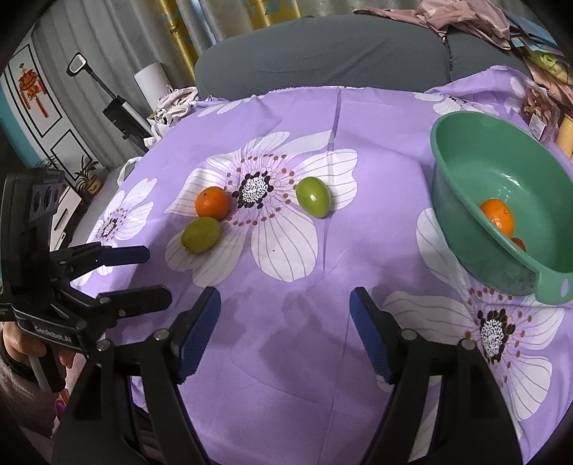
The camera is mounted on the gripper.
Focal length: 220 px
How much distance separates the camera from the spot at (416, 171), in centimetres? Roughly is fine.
18 centimetres
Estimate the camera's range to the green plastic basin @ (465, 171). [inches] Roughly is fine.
7 inches
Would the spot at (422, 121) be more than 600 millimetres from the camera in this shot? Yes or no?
No
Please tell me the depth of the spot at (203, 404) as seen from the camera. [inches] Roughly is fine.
4 inches
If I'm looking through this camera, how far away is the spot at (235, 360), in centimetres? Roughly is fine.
14 centimetres
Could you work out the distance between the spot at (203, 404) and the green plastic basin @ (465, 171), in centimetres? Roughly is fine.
34 centimetres
